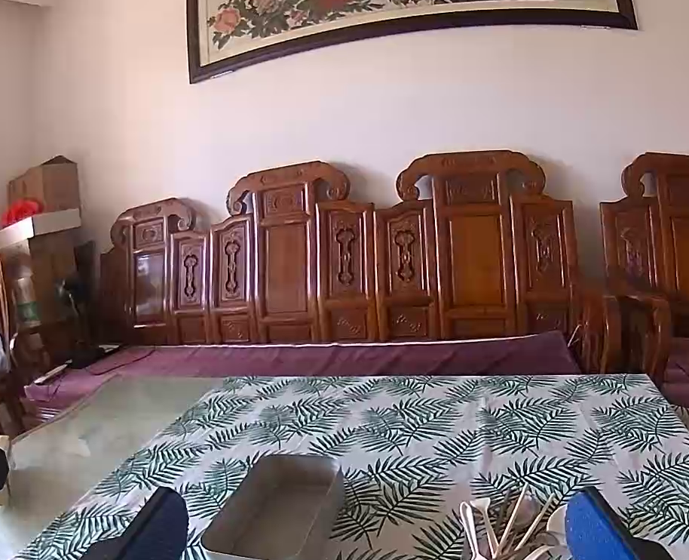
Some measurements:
**What's the distance from my viewpoint to pixel (654, 166)? Tell me briefly.**
1.34 m or so.

**Between pixel (153, 281) and pixel (618, 355), which is at greater depth? Tell me briefly.**
Pixel (153, 281) is the farther one.

**Quick one: depth of pixel (108, 117)? Tell me briefly.**
That's 2.06 m.

**Q: distance between pixel (108, 117) and pixel (222, 102)? Tell me briefly.**
They're about 0.70 m apart.

**What is the distance between the camera and pixel (239, 48)? Tell me briefly.**
The camera is 1.78 m from pixel (239, 48).

**Is pixel (286, 498) more remote from the camera than pixel (222, 102)? Answer yes or no.**
No

